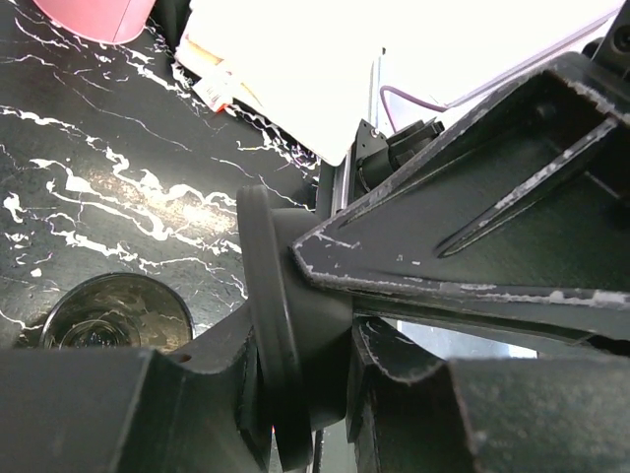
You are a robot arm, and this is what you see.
Horizontally, the pink cup is offset from the gripper to the left.
Moving straight along its axis, the tool tip reaches the level of the pink cup after 29.7 centimeters.
